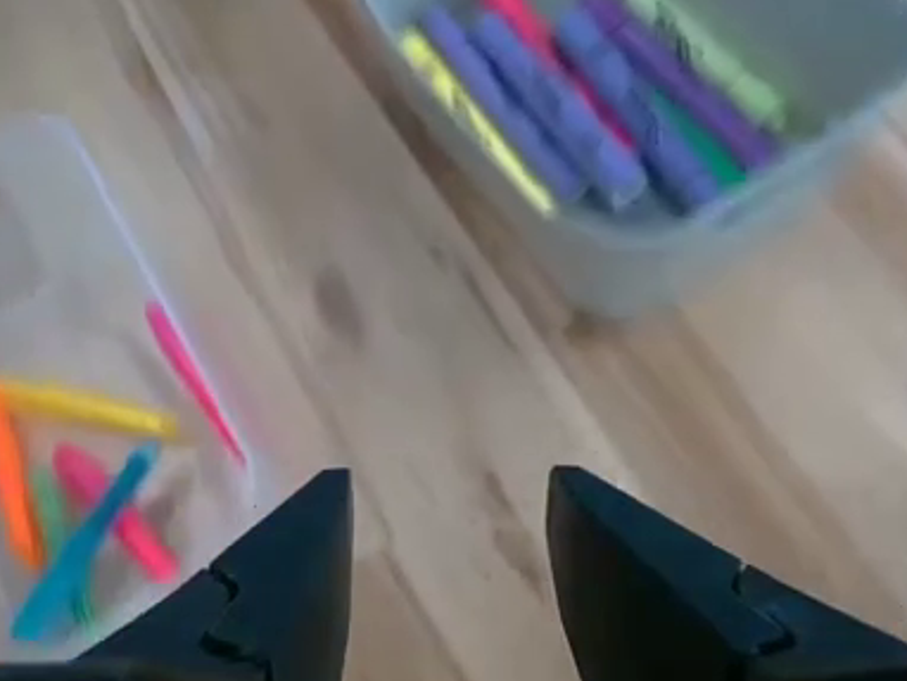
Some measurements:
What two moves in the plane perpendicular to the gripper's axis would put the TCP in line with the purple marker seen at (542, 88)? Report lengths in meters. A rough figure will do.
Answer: Right by 0.06 m; up by 0.05 m.
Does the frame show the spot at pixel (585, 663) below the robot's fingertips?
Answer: Yes.
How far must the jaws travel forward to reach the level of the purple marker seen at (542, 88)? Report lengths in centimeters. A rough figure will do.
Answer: Roughly 25 cm.
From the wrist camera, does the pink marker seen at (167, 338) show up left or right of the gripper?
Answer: Left.
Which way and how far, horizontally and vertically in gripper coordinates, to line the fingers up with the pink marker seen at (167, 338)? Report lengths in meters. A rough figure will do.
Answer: Left by 0.11 m; down by 0.05 m.
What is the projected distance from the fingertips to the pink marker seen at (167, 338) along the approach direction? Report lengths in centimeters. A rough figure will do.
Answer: Roughly 23 cm.
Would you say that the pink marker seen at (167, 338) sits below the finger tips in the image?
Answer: No.
